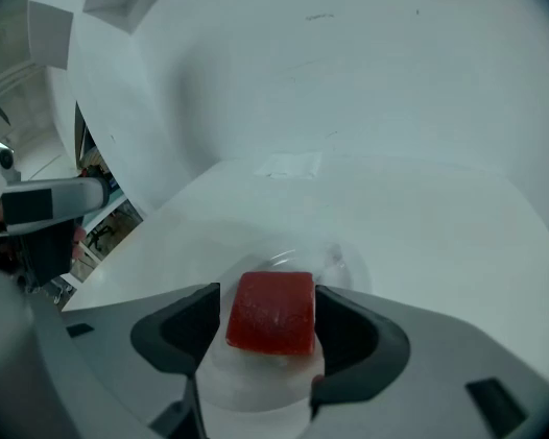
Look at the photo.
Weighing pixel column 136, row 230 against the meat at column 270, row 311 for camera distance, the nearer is the meat at column 270, row 311.
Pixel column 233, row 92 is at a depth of 30 cm.
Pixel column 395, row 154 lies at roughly 26 cm from the camera.
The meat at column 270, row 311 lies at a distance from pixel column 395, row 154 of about 35 cm.
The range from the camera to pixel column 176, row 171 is 56 cm.
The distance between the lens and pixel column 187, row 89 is 32 cm.
